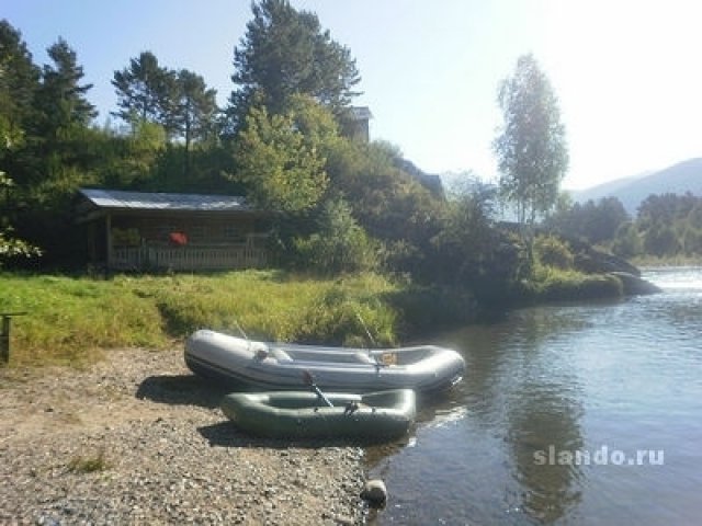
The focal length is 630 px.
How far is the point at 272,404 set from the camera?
1150 centimetres

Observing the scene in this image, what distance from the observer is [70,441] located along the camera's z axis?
9.23m

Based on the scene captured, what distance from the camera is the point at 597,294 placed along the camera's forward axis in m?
38.9

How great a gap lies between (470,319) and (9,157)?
23.6 metres

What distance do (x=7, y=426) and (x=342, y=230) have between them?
21796 millimetres

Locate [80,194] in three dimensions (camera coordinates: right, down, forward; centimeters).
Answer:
(-1237, -314, 2869)

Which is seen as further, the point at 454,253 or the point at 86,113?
the point at 86,113

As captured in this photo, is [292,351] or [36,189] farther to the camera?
[36,189]

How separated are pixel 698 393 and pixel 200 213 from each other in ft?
68.7

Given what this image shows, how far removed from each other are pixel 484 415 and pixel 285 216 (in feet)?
66.6

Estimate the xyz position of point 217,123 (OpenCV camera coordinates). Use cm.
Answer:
(-957, -1004, 4500)

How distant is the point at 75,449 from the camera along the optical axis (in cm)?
884

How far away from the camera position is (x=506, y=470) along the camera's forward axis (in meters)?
10.4

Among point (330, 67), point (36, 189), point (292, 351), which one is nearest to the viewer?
point (292, 351)

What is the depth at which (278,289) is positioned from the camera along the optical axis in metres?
21.2

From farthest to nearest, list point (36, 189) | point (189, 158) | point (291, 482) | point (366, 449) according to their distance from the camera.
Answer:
1. point (189, 158)
2. point (36, 189)
3. point (366, 449)
4. point (291, 482)

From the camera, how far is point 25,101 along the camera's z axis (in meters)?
39.0

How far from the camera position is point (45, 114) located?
34.8 meters

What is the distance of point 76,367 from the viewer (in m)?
13.1

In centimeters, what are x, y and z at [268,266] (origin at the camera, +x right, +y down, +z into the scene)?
(-382, 18, 2889)

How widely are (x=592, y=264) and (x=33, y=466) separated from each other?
142 ft

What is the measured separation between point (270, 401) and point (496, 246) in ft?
85.8

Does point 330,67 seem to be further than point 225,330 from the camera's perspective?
Yes
